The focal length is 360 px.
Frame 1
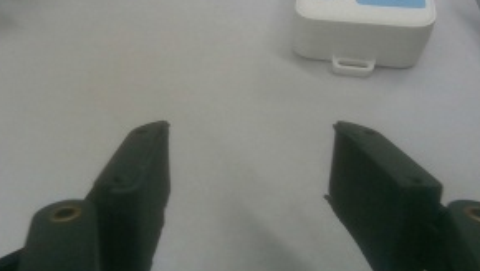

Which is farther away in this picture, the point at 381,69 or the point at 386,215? point at 381,69
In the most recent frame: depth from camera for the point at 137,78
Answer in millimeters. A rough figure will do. 202
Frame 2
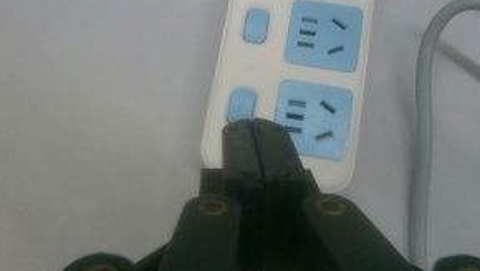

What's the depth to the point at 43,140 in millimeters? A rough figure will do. 196
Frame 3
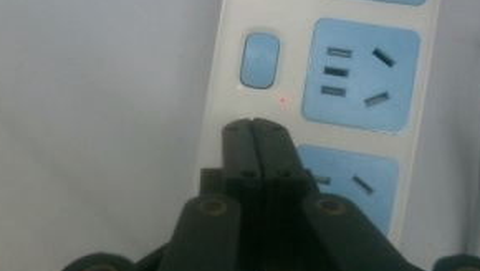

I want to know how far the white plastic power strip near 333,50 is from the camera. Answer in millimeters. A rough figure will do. 119
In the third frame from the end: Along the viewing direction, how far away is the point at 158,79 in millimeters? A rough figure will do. 201
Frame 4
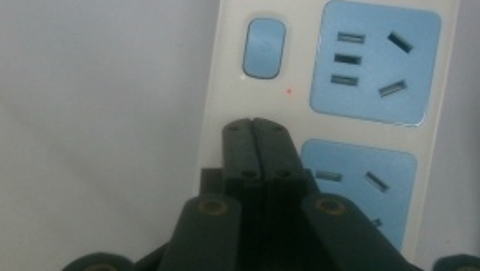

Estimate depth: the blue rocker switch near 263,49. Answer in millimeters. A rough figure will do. 110
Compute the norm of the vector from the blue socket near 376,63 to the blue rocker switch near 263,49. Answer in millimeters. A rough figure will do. 34
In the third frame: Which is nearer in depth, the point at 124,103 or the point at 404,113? point at 404,113
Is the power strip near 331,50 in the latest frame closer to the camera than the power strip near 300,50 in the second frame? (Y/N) Y
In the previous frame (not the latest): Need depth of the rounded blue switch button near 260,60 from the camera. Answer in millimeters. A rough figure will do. 120
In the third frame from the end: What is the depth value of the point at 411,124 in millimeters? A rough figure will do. 197
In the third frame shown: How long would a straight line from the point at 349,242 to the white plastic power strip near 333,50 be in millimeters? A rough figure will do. 74
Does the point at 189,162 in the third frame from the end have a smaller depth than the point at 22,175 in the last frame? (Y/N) N
